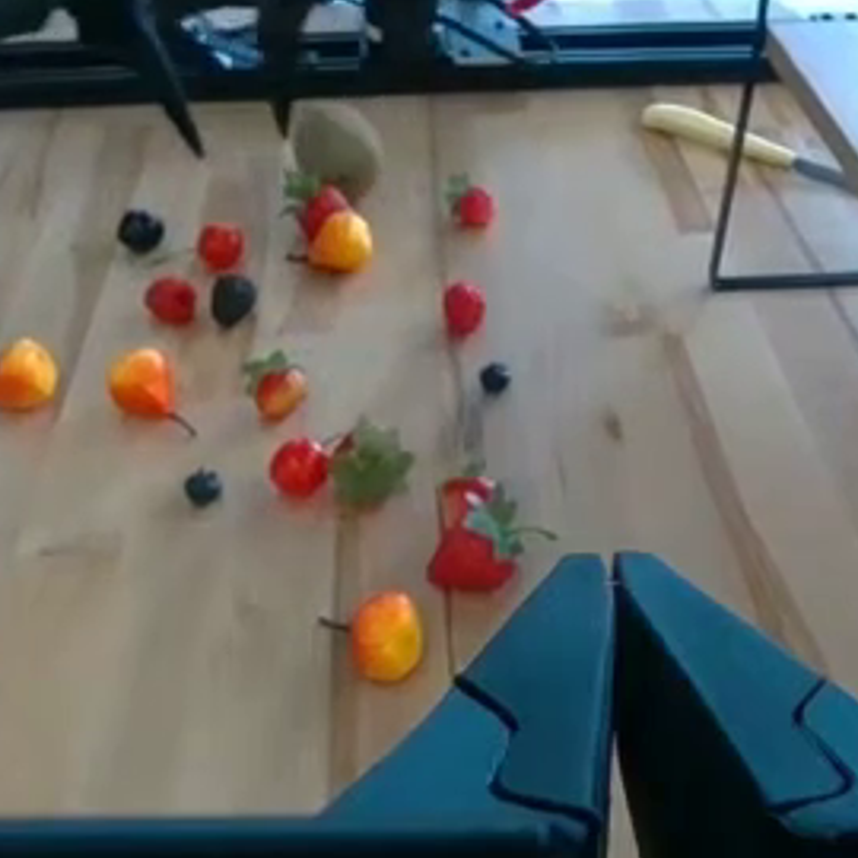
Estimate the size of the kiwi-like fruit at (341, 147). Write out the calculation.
Actual size ≈ 5.9 cm
Endpoints: (294, 122), (381, 168)
Apparent size = √((381 − 294)² + (168 − 122)²) = 98 px
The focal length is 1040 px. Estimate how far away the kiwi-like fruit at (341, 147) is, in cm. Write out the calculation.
Depth = focal length × actual size / apparent size = 1040 × 5.9 / 98 = 62.6 cm
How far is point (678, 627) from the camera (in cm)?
8.7
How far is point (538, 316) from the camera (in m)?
0.55
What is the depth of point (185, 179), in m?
0.65
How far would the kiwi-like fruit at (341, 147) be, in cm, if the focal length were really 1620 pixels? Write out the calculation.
Depth = focal length × actual size / apparent size = 1620 × 5.9 / 98 = 97.5 cm
